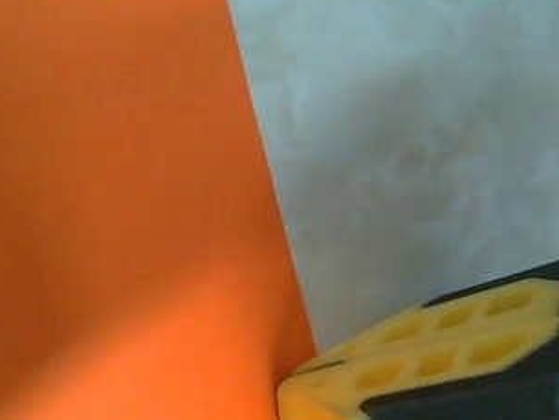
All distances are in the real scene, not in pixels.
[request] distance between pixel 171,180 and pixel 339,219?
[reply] 42 millimetres
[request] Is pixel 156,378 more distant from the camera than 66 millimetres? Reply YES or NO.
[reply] YES
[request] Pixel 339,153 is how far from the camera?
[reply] 166 millimetres
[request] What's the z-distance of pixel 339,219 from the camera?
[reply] 166 millimetres
